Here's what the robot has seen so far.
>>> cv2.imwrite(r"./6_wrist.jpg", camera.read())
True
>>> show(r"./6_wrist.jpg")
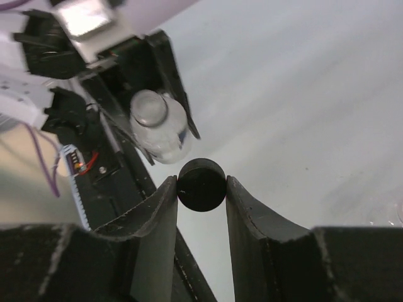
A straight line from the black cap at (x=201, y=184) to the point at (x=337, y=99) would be 43.9 cm long.
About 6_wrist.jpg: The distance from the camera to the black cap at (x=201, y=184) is 14.4 cm.
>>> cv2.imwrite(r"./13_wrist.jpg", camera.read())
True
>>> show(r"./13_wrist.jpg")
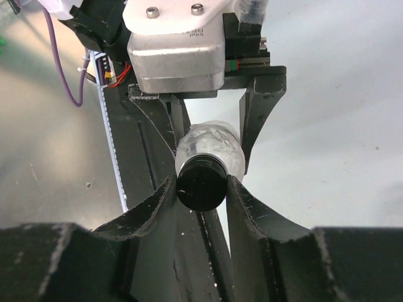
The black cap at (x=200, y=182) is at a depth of 13.9 cm.
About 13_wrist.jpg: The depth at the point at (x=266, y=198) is 37.1 cm.
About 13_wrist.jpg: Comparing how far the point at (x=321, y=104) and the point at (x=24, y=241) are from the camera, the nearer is the point at (x=24, y=241).
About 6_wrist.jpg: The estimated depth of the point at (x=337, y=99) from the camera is 47.5 cm.
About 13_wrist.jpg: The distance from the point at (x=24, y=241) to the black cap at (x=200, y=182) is 10.9 cm.
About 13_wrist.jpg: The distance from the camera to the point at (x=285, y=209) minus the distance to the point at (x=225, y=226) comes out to 27.4 cm.
